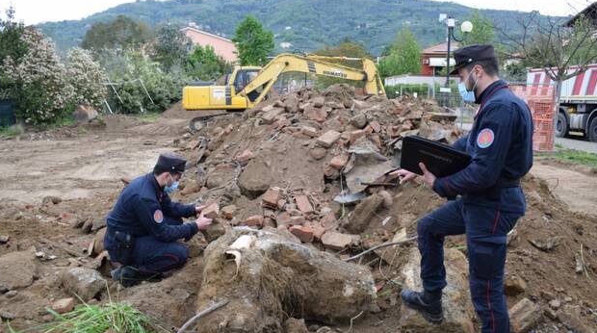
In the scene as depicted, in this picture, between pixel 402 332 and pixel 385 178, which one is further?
pixel 385 178

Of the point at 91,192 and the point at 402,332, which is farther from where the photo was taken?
the point at 91,192

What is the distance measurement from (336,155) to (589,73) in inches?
563

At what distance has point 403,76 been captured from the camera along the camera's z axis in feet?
151

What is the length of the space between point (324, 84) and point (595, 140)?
15030 mm

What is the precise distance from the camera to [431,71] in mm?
59045

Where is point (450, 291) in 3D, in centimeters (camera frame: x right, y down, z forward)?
(116, 96, 372)

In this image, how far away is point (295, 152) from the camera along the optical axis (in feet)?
24.8

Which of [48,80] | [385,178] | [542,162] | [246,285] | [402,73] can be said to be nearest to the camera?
[246,285]

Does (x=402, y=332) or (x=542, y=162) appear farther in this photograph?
(x=542, y=162)

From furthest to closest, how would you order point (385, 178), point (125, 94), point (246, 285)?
point (125, 94), point (385, 178), point (246, 285)

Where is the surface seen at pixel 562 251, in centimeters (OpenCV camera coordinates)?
(240, 77, 439)

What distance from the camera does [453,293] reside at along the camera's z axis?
3707 mm

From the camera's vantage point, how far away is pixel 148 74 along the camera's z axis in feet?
92.7

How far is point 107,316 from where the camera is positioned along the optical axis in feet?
10.8

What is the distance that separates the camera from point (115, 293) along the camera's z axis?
13.6ft

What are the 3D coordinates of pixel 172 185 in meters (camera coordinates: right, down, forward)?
(-1.17, 0.17, 4.54)

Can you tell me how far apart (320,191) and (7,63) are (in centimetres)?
1672

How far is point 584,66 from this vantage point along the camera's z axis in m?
14.2

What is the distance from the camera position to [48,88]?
19416 mm

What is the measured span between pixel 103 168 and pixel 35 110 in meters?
9.33

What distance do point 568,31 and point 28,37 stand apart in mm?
19995

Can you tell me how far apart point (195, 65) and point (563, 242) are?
127ft
